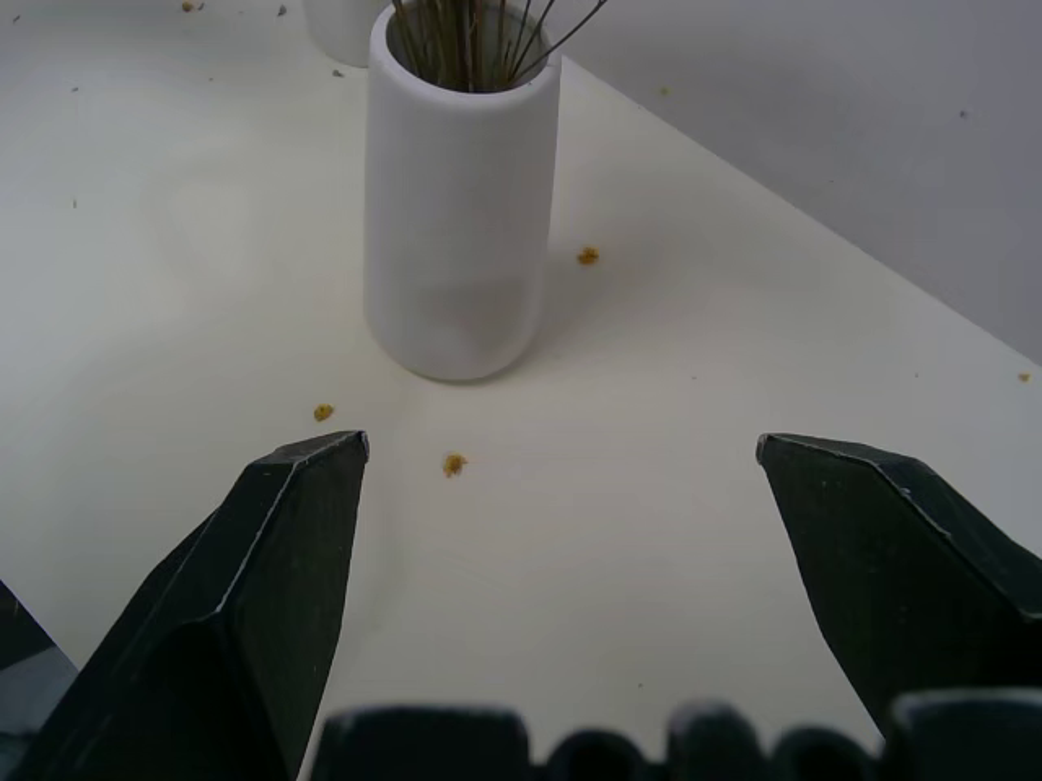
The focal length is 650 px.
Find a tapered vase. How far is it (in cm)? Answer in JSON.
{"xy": [461, 191], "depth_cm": 21.5}
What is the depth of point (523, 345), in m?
0.288
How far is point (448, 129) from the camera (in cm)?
19.8
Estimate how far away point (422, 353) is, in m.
0.269
